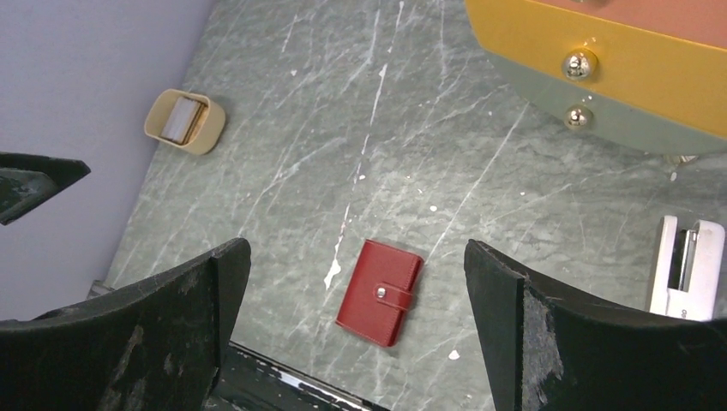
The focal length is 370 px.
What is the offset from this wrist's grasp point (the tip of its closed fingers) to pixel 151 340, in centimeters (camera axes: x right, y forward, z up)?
(-4.4, -6.5, -1.3)

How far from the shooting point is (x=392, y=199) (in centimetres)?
46.4

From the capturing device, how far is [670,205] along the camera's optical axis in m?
0.329

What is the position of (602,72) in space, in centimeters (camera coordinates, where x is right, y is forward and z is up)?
(17.0, 27.0, 9.6)

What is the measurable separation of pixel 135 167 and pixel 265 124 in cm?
33.7

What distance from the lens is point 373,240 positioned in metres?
0.458

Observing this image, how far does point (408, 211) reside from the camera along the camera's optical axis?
44.8 centimetres

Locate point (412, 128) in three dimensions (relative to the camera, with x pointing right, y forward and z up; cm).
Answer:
(5.5, 48.3, 9.8)

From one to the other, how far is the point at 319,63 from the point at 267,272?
0.343 m

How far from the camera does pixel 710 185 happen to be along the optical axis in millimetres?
320

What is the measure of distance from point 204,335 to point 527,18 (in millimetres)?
297

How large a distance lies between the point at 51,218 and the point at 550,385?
822 millimetres

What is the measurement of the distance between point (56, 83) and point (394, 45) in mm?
582

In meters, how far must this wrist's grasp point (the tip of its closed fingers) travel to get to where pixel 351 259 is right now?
0.319

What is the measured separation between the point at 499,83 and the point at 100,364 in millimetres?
463

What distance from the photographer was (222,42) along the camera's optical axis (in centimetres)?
77.2

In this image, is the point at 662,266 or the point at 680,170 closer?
the point at 662,266

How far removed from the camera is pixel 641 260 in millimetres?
326

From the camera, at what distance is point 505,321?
0.342 ft

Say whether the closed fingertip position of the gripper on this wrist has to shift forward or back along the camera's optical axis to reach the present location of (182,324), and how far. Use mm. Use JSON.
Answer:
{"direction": "back", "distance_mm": 51}

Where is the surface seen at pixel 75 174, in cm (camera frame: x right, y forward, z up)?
(-25.5, 31.9, 2.6)

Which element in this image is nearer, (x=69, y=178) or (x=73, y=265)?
(x=69, y=178)

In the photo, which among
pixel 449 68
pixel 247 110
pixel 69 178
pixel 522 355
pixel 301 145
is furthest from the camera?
pixel 247 110

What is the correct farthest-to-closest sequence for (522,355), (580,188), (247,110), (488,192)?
1. (247,110)
2. (488,192)
3. (580,188)
4. (522,355)

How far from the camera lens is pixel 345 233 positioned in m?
0.481

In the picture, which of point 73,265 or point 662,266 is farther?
point 73,265

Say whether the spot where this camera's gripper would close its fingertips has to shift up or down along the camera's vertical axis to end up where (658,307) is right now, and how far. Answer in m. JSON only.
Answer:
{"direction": "down", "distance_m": 0.063}
